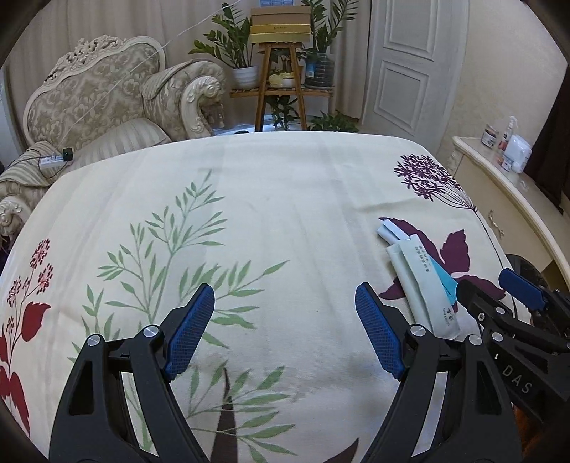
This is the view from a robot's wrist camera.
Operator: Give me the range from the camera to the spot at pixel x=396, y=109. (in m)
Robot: Depth: 1.46 m.
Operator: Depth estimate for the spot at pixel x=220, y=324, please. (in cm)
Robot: It's about 13 cm away.
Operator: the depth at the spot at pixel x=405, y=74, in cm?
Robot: 119 cm or so.
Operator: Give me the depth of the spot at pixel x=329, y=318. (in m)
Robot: I'd estimate 0.13 m.
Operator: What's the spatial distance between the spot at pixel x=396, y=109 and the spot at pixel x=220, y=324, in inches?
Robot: approx 77 in
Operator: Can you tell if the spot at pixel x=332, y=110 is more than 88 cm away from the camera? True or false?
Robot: True
